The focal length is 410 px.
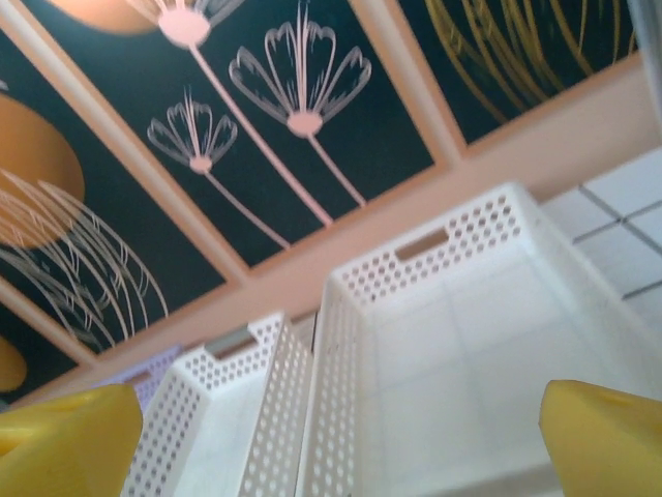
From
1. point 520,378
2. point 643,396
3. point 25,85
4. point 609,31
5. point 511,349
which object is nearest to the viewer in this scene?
point 643,396

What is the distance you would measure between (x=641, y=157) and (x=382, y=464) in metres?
0.463

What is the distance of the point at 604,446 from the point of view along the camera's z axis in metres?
0.072

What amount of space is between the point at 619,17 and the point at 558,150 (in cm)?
14.8

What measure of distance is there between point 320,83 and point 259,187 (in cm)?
15.7

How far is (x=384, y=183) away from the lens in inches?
21.39

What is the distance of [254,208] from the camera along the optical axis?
1.863 ft

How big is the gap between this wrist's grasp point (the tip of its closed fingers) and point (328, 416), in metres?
0.297

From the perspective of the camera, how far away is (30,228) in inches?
23.42

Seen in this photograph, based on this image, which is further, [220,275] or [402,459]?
[220,275]

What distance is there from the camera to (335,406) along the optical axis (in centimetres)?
38.6

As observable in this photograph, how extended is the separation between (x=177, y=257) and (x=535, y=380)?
49.4 cm

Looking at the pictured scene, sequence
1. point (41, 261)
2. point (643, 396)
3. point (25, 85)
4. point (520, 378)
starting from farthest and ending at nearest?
1. point (41, 261)
2. point (25, 85)
3. point (520, 378)
4. point (643, 396)

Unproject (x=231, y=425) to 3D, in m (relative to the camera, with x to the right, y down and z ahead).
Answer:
(-0.131, 0.226, 0.533)

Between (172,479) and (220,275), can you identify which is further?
(220,275)

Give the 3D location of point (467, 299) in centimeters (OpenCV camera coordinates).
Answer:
(15.5, 5.3, 46.5)

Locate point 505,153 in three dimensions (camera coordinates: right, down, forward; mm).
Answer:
(222, -126, 517)

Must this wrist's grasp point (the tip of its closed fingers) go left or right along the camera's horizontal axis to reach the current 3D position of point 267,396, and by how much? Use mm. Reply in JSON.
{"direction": "left", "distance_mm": 66}

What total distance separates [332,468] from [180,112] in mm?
434

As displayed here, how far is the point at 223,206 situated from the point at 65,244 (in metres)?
0.257

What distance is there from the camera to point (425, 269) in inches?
20.08

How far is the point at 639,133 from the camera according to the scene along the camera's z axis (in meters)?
0.498

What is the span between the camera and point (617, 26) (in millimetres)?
444

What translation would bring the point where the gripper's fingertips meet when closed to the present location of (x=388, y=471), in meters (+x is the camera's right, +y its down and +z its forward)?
(0.048, 0.157, 0.262)

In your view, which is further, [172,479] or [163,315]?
[163,315]

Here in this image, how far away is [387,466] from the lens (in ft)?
1.182

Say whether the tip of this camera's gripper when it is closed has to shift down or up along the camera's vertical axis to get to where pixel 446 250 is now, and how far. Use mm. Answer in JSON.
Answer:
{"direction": "up", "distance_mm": 38}
